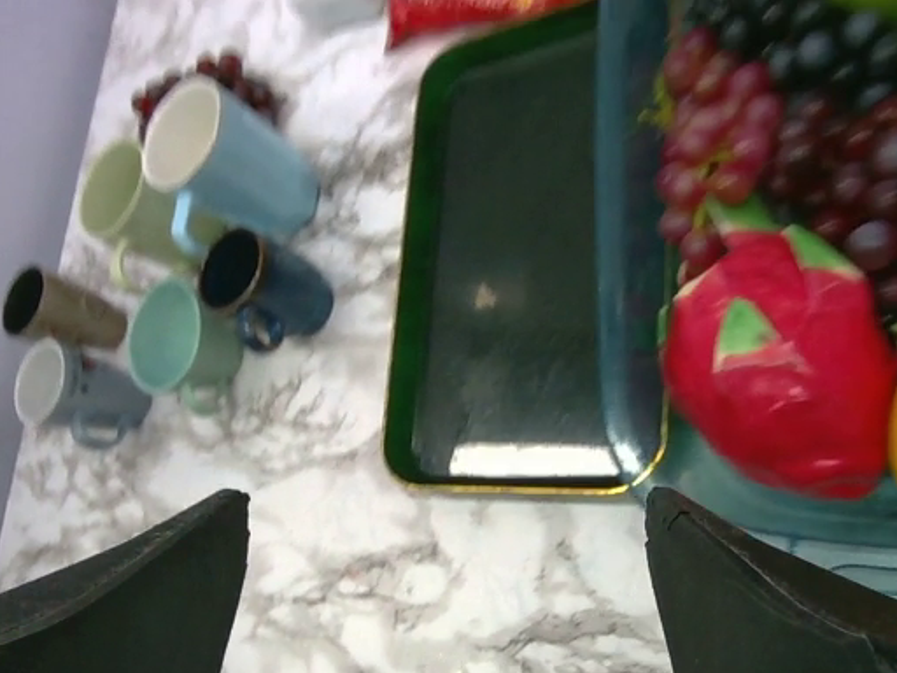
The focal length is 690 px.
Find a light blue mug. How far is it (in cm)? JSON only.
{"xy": [212, 151], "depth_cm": 45.6}
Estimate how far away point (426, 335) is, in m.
0.468
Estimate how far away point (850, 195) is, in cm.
29.9
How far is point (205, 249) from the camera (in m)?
0.487
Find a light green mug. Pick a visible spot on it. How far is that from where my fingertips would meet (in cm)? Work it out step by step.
Where the fingertips would meet: pixel (444, 508), depth ~ 14.9 cm
Light green mug: pixel (177, 325), depth ~ 56.7 cm
Ahead = object depth - fingertip depth = 56.7 - 14.9 = 41.8 cm
Right of the fingertips ~ -23.8 cm
Down from the fingertips ~ -9.6 cm
Straight-line distance = sqrt(ahead**2 + right**2 + down**2) = sqrt(41.8**2 + (-23.8)**2 + (-9.6)**2) = 49.0 cm
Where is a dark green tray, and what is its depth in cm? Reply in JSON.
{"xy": [493, 400], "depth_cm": 43.1}
